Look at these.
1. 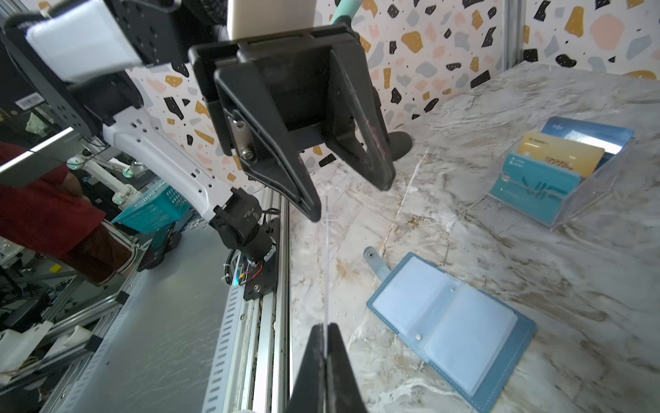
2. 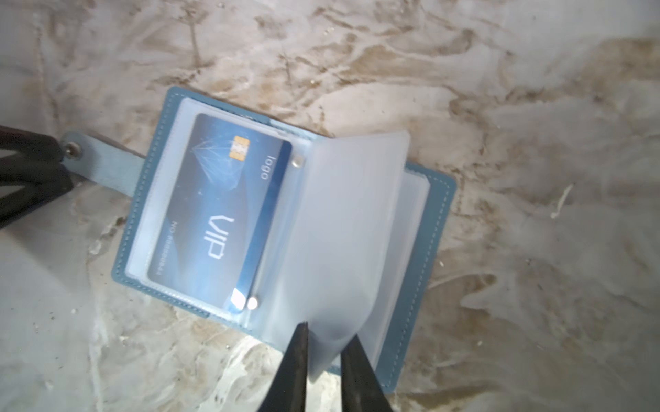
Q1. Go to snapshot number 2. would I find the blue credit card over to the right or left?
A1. left

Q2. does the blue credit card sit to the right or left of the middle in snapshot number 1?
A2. right

